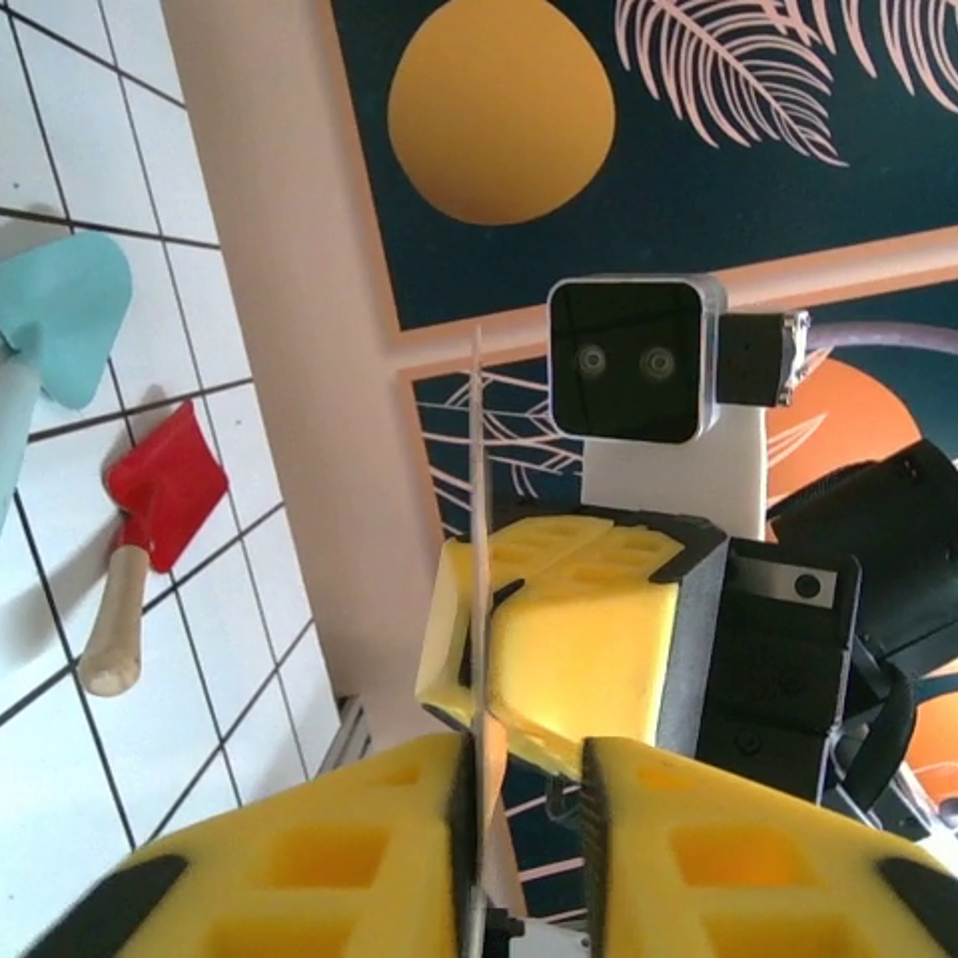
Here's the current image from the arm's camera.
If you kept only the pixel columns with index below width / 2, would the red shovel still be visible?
Yes.
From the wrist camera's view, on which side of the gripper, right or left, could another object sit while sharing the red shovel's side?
Left.
